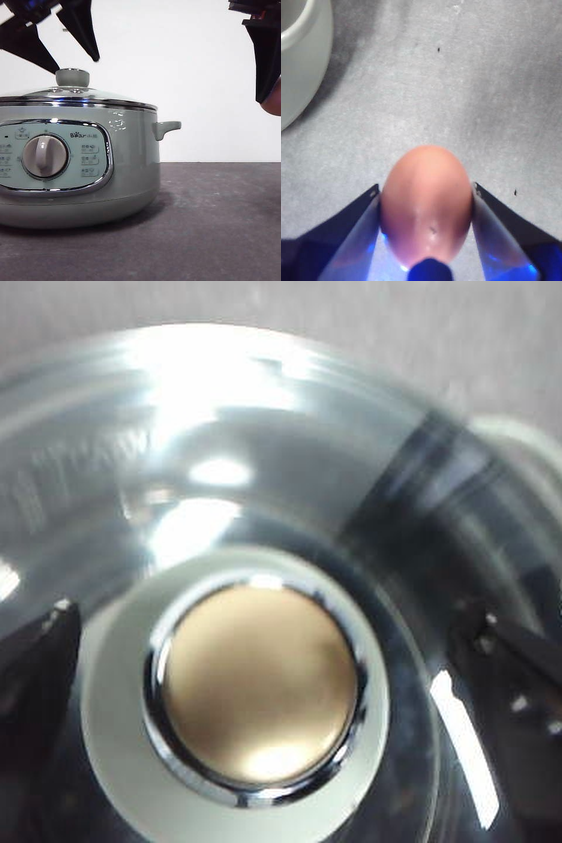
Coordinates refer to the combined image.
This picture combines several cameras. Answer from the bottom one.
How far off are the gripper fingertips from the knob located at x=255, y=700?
About 0.016 m
